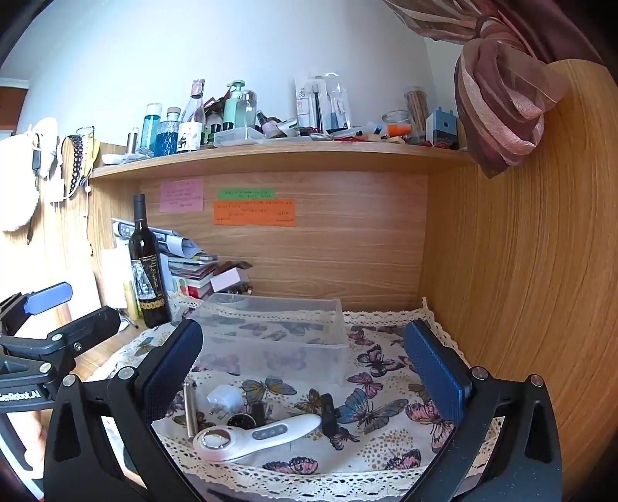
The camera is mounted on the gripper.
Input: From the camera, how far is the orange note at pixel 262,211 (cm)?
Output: approx. 55.0 cm
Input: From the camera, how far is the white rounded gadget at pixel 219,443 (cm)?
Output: approx. 17.3 cm
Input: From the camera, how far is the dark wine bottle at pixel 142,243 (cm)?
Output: approx. 40.1 cm
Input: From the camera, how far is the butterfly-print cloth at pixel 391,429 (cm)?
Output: approx. 20.2 cm
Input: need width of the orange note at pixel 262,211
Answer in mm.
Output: approx. 60 mm
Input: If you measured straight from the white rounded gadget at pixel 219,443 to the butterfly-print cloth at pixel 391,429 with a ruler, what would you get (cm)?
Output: approx. 18.6 cm
